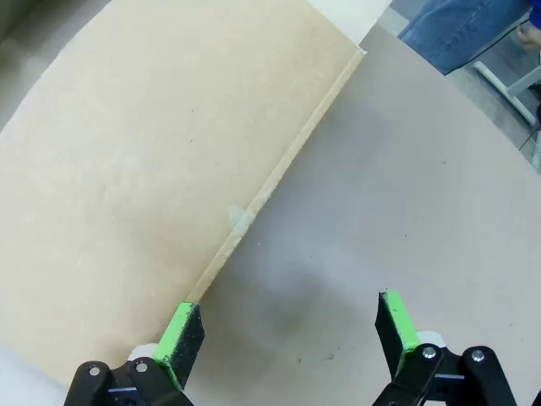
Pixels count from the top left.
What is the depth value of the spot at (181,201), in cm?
Around 14.4 cm
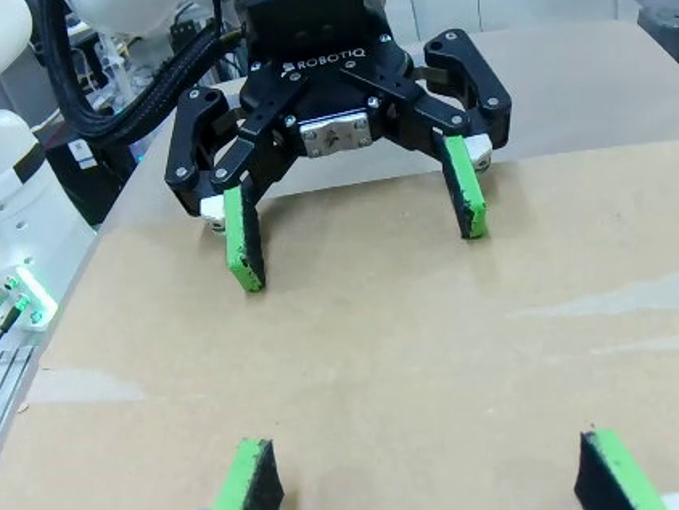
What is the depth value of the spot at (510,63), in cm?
Around 59.4 cm
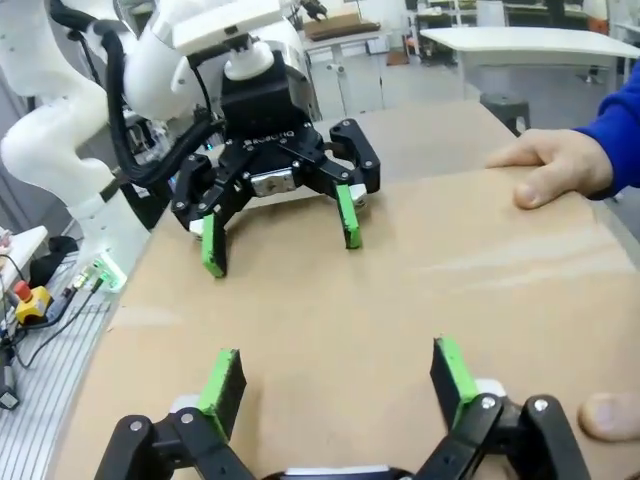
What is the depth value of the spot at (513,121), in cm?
Around 189.9 cm
